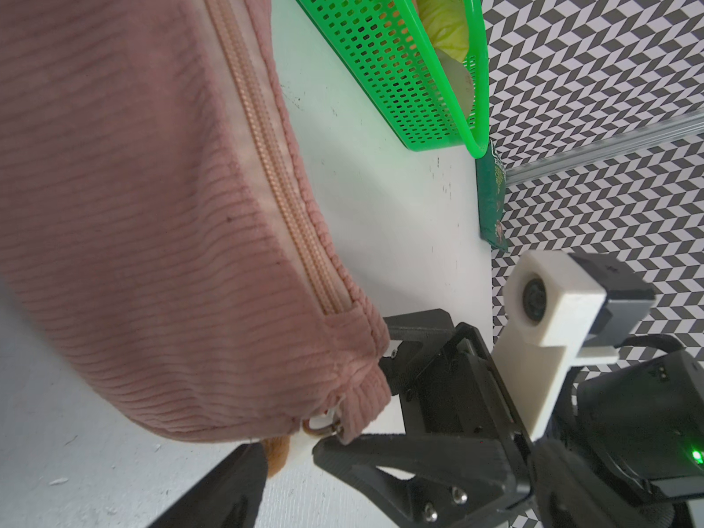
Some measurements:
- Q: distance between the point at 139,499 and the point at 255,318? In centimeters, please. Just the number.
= 13
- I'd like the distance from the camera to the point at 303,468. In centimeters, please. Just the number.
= 23
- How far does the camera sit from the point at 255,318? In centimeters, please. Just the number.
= 10
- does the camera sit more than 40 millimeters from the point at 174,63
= yep
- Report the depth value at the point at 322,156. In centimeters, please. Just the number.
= 28
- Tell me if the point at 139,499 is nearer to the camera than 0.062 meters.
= nope
